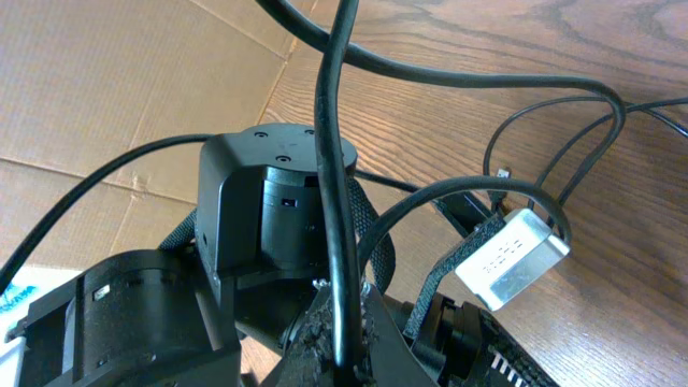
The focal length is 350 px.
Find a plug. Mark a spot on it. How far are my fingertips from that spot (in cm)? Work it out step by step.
Where the fingertips would meet: pixel (340, 320), depth ≈ 9.5 cm
Plug: pixel (524, 248), depth ≈ 14.4 cm
Forward = object depth - fingertip depth = 14.4 - 9.5 = 4.9 cm
Right of the fingertips ≈ 7.6 cm
Down from the fingertips ≈ -1.1 cm
Straight-line distance = √(forward² + right² + down²) = √(4.9² + 7.6² + (-1.1)²) = 9.1 cm
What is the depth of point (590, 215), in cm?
29.9
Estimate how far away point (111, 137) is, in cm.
65.4
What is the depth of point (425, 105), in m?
0.462
